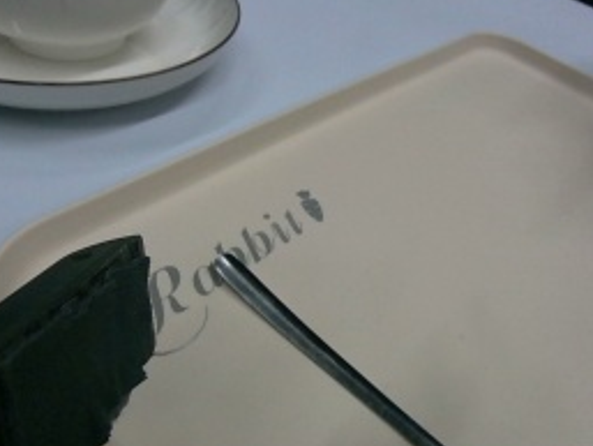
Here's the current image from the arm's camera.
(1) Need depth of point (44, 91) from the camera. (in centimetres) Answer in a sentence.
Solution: The camera depth at point (44, 91) is 21.6 cm.
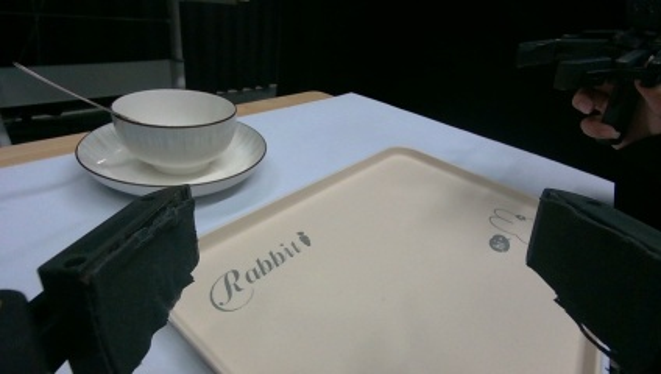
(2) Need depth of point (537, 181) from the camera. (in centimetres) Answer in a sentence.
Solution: The camera depth at point (537, 181) is 48.1 cm.
